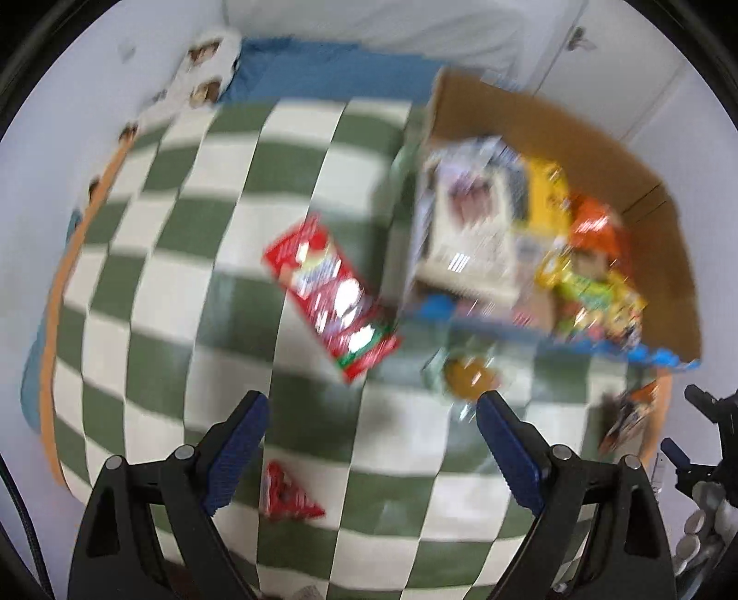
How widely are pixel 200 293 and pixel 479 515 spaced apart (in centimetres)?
32.0

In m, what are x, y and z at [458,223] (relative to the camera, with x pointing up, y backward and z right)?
(0.062, -0.181, 0.061)

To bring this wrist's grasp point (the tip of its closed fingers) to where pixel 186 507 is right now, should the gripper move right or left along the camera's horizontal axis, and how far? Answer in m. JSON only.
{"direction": "left", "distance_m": 0.044}

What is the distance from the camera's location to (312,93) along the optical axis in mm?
754

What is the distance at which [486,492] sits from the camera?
203mm

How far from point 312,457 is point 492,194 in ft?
0.827

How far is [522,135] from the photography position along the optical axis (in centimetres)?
23.1

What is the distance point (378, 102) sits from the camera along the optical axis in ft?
0.922

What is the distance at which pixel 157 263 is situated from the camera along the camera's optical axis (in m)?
0.210

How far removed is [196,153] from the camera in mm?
235

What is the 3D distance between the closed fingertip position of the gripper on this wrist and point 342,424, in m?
0.100

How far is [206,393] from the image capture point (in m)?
0.201

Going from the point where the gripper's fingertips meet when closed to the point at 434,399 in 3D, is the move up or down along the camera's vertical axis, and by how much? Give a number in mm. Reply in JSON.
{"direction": "down", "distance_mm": 36}

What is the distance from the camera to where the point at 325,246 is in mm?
224

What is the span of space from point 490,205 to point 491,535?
29.7cm

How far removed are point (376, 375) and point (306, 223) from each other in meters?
0.140

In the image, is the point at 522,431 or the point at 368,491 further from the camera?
the point at 368,491

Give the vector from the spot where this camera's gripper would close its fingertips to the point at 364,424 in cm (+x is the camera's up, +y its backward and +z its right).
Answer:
(-5.3, -8.3, -0.4)

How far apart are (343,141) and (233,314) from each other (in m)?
0.196

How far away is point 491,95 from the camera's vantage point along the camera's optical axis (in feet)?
0.647

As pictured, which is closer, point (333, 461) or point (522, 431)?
point (522, 431)

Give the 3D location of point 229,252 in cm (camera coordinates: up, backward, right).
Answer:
(5.4, -22.3, -12.4)

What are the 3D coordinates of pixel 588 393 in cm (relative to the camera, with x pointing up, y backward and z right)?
(-8.3, -21.9, 22.4)

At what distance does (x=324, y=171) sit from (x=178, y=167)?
176 mm

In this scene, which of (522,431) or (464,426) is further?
(464,426)
